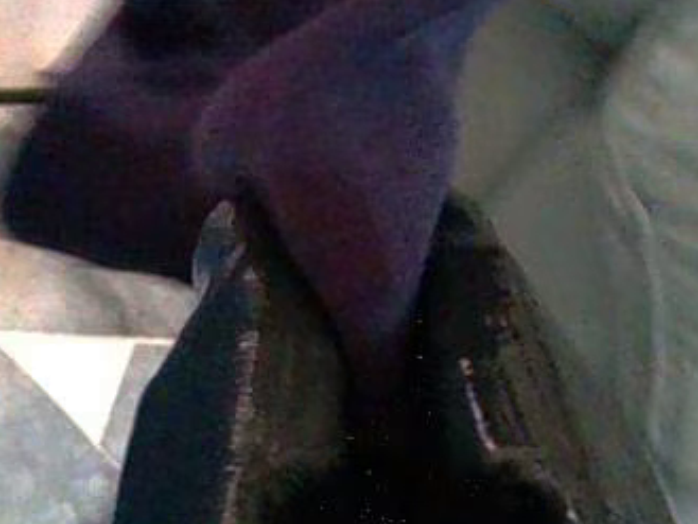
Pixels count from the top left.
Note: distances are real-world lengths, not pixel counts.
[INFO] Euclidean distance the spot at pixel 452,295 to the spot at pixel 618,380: 356 millimetres.
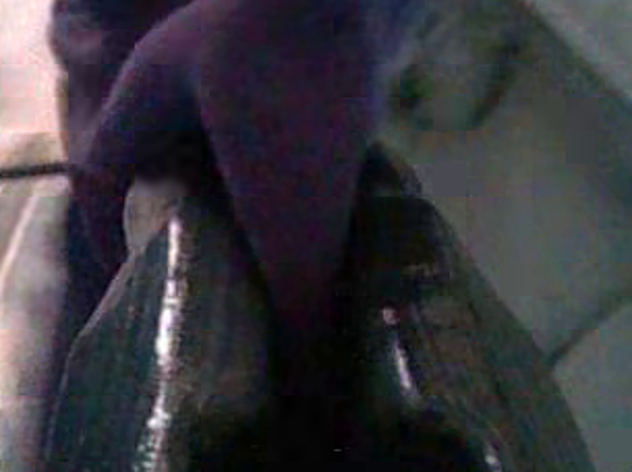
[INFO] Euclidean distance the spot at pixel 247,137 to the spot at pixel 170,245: 10 millimetres.
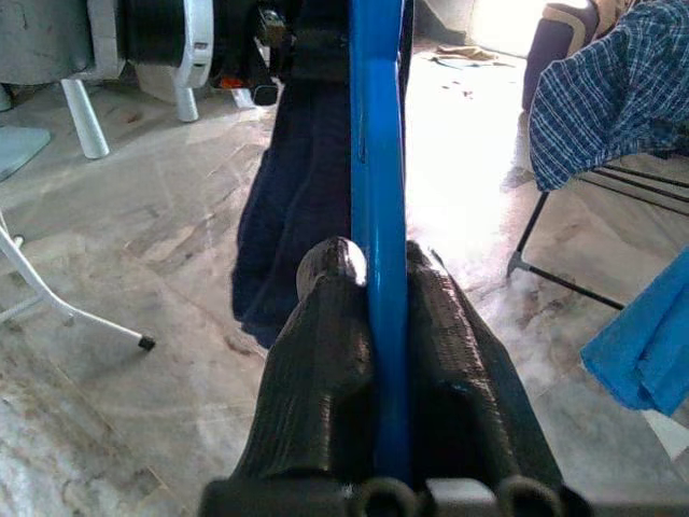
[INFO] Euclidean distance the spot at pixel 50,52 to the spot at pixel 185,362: 852 millimetres.
